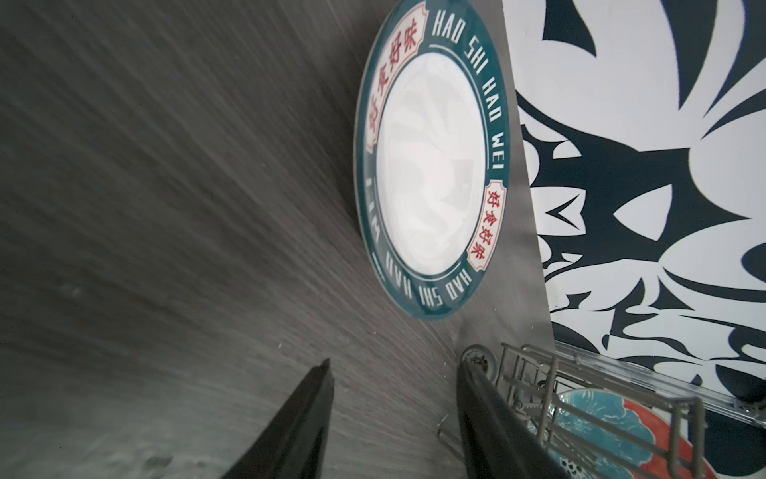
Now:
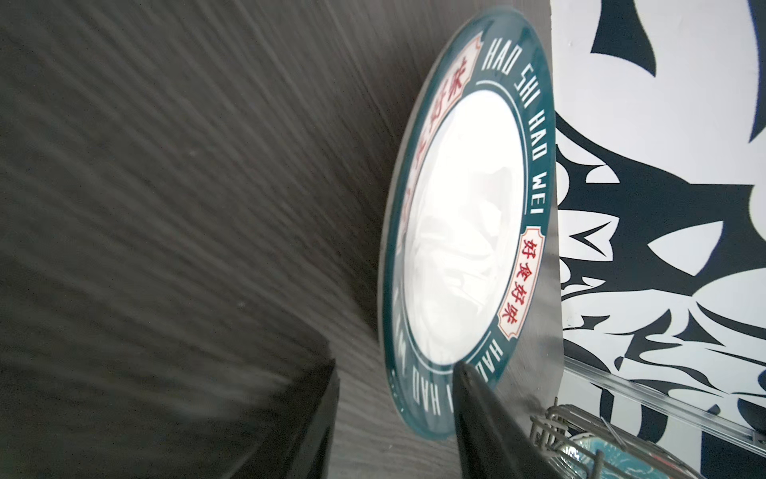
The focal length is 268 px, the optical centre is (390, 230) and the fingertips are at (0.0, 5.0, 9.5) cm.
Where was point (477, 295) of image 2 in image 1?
[448, 235]
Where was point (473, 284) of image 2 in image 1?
[444, 227]
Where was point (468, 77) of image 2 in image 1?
[421, 38]
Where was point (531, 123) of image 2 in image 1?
[485, 88]
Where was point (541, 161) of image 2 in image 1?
[498, 122]
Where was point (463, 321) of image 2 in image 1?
[436, 252]
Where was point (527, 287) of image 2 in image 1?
[493, 231]
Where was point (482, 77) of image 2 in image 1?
[434, 41]
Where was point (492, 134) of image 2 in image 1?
[451, 94]
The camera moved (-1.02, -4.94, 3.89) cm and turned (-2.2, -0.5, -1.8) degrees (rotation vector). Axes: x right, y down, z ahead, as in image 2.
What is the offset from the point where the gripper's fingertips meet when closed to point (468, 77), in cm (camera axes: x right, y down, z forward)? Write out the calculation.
In image 1: (421, 38)
Lens distortion: small, but non-square pixels can throw off triangulation
Estimated depth ≈ 11.6 cm
Right of the camera ≈ 3.4 cm
Down from the camera ≈ -6.2 cm
From the fingertips = (right, down, depth) - fingertips = (3.4, -6.2, 11.6) - (0.0, 5.0, 9.5) = (3.4, -11.2, 2.1) cm
Between the fingers? no
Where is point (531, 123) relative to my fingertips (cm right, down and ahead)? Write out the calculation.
In image 1: (485, 88)
Lens distortion: small, but non-square pixels can throw off triangulation
Estimated depth ≈ 17.9 cm
Right of the camera ≈ 9.4 cm
Down from the camera ≈ -6.7 cm
From the fingertips = (right, down, depth) - fingertips = (9.4, -6.7, 17.9) - (0.0, 5.0, 9.5) = (9.4, -11.7, 8.4) cm
Between the fingers? no
